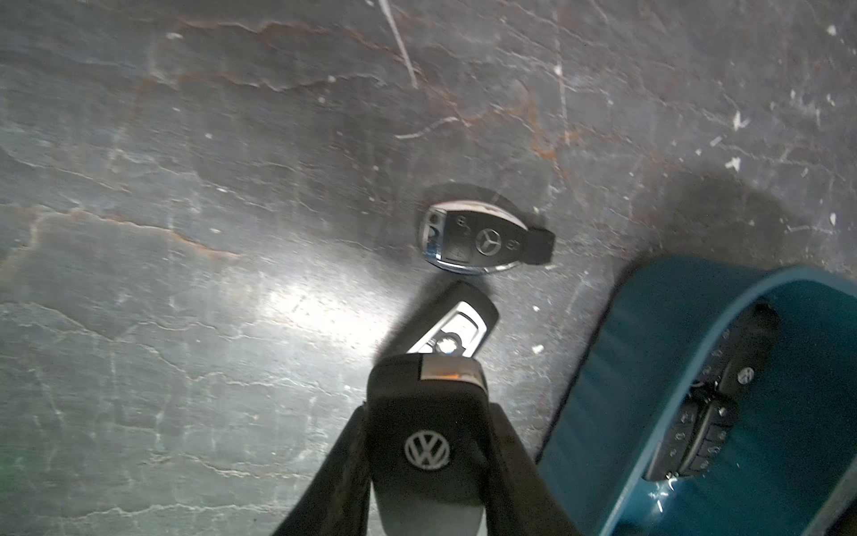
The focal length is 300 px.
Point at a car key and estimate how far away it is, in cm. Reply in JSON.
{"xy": [477, 239], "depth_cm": 15.5}
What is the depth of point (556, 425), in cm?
20.6
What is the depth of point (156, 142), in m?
0.131
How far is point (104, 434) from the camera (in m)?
0.156
